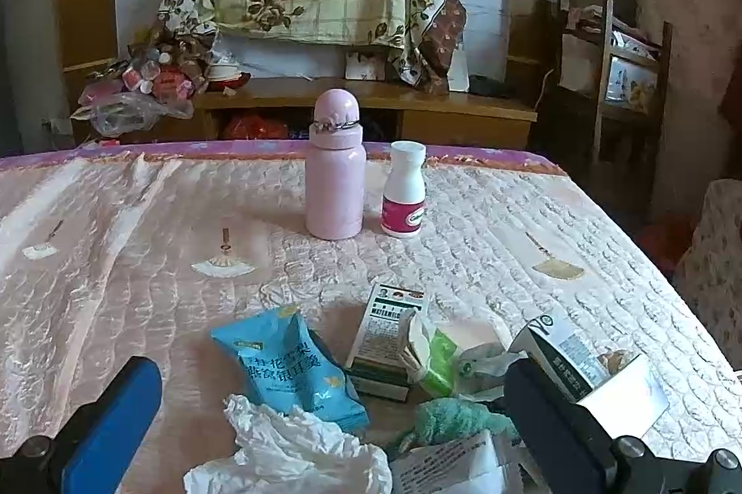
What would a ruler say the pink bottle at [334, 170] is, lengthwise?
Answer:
172 mm.
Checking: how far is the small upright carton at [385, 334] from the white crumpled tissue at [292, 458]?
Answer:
128 mm.
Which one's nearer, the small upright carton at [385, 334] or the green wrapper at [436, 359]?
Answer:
The green wrapper.
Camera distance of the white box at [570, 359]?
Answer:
226 mm.
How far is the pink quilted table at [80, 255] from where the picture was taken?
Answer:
432 mm.
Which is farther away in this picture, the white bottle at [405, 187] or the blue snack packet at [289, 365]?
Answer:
The white bottle.
